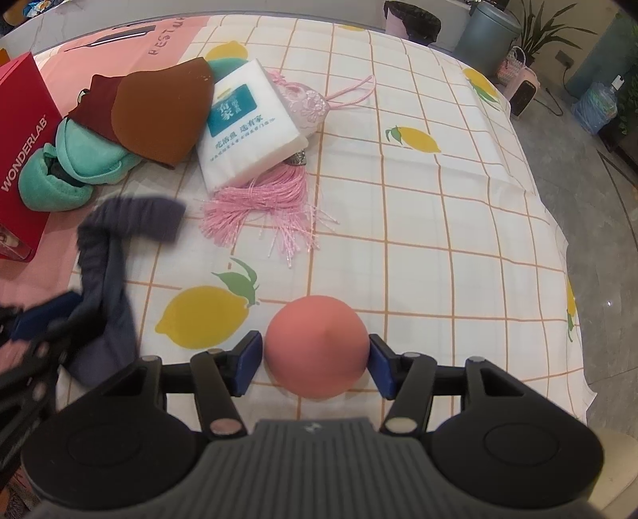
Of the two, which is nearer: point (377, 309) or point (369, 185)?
point (377, 309)

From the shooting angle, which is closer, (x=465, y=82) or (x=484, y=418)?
(x=484, y=418)

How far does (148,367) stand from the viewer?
0.275ft

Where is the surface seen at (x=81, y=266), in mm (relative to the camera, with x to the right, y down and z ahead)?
(-149, -1, 149)

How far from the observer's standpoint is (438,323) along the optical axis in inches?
7.07

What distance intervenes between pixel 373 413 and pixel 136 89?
0.283 meters

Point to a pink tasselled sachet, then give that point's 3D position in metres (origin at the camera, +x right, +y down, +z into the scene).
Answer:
[259,208], at (-0.036, -0.039, 0.190)

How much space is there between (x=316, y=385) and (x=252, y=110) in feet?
0.557

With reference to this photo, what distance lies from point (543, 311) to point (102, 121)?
0.375m

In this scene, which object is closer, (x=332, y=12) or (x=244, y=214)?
(x=244, y=214)

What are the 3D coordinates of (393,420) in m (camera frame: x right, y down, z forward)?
(0.019, 0.036, 0.062)

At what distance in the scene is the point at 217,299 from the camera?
0.546 ft

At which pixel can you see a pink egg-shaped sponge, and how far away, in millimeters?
(317, 351), 121 millimeters

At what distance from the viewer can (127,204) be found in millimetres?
153

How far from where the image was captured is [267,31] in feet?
0.897

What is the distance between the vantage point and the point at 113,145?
162 millimetres

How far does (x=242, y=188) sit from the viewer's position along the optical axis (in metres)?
0.187

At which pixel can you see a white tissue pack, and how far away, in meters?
(247,128), 0.175 meters

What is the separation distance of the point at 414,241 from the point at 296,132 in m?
0.106

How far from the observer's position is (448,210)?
210 millimetres

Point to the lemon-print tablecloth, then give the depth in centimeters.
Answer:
[439, 240], 20.0 centimeters
